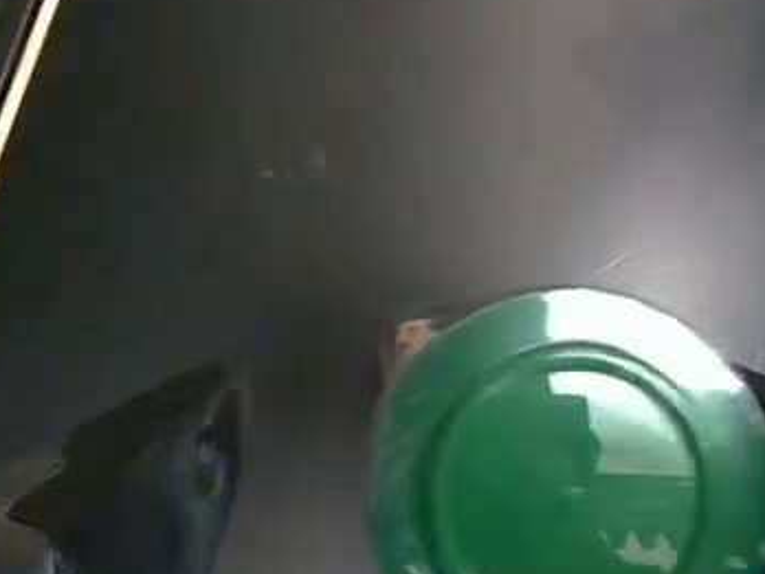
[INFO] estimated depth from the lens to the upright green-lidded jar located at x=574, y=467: 6.8 centimeters.
